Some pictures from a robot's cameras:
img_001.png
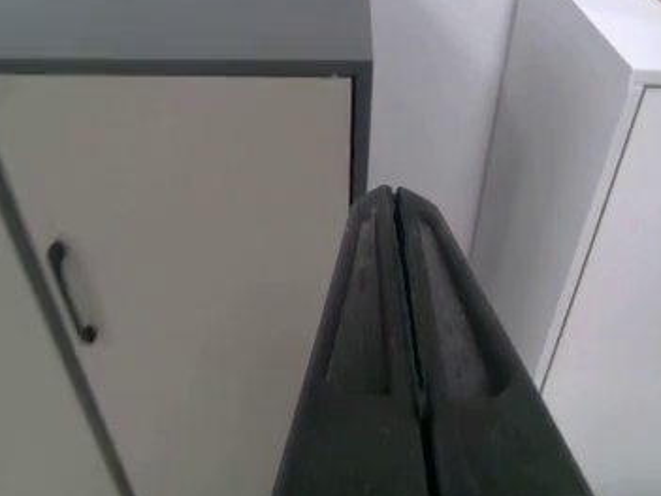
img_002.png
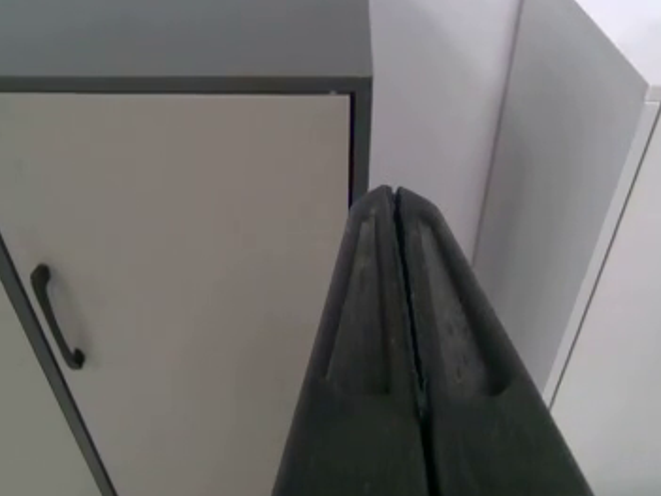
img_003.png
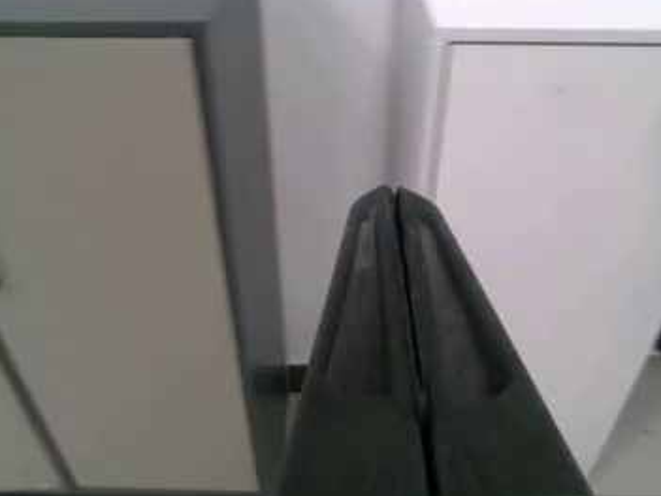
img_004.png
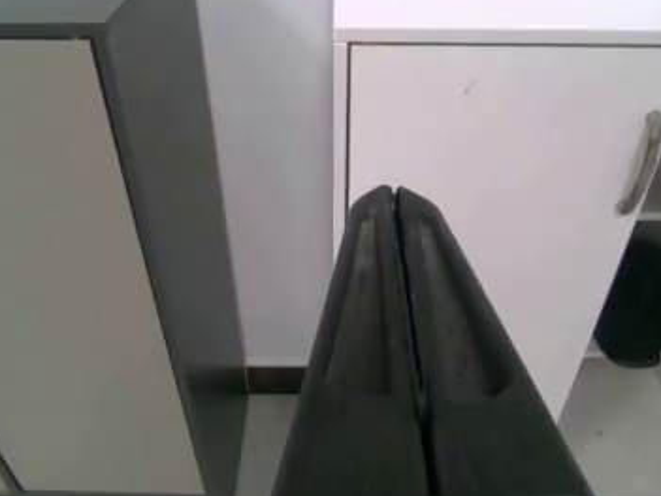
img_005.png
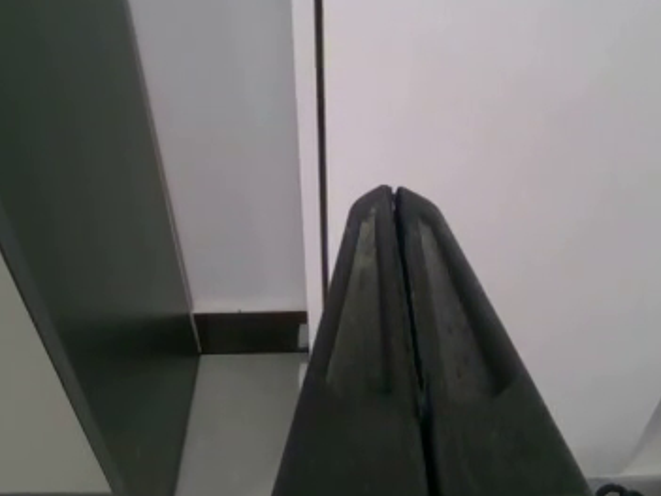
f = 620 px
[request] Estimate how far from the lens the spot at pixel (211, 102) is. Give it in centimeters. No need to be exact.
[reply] 66
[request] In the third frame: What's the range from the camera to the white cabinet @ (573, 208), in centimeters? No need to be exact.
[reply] 58
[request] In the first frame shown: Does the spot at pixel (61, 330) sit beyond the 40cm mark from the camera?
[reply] Yes
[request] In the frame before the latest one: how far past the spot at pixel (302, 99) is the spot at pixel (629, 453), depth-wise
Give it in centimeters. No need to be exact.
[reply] 13
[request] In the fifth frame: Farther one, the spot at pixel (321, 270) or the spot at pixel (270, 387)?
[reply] spot at pixel (270, 387)
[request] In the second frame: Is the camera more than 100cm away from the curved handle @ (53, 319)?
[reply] No
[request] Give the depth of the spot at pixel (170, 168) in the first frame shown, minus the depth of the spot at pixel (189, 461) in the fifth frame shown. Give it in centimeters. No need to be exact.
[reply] -32
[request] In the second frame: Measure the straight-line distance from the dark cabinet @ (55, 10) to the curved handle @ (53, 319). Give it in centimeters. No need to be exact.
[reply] 25
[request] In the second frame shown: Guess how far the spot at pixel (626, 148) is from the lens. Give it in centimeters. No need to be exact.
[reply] 42
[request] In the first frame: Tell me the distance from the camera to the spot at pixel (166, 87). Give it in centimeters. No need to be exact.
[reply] 43
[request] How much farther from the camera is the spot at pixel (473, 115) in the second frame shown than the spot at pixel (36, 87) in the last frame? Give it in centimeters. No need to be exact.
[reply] 34
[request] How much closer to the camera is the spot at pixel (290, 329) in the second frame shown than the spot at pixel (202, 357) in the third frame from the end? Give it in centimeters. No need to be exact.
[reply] 19
